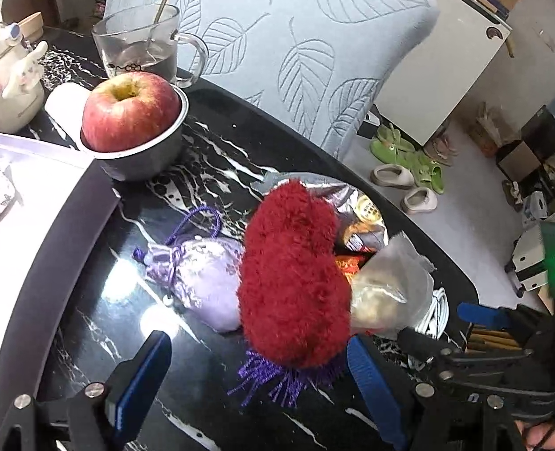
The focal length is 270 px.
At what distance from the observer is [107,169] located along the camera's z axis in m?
0.187

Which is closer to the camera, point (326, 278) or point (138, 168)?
point (326, 278)

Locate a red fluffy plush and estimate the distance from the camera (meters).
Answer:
[294, 276], 0.130 meters

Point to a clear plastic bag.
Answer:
[392, 289]

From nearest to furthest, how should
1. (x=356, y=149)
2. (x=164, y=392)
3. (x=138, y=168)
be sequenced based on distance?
(x=164, y=392) → (x=138, y=168) → (x=356, y=149)

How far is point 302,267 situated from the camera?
0.134 m

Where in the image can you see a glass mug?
[142,44]

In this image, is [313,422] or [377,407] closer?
[377,407]

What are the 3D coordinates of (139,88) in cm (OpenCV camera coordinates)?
(-10.1, -10.9, 17.1)

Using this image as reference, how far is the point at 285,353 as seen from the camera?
12.2cm

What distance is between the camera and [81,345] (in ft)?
0.499

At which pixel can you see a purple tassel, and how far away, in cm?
(285, 378), 17.3 cm

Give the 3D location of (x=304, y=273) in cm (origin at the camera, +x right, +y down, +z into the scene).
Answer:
(1.3, 2.3, 13.2)

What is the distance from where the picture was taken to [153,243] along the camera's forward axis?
0.200 m

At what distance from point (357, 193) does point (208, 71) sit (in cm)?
34.8

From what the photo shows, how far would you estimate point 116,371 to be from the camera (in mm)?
73

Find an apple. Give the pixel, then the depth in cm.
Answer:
(129, 111), 15.9 cm

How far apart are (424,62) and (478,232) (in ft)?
3.290

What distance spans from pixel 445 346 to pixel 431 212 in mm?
1348

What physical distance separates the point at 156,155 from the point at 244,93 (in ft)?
0.841

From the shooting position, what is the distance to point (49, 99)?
0.737 ft

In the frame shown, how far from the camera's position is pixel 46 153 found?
17.2cm

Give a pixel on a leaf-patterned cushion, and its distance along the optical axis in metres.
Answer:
[303, 48], 0.329 metres
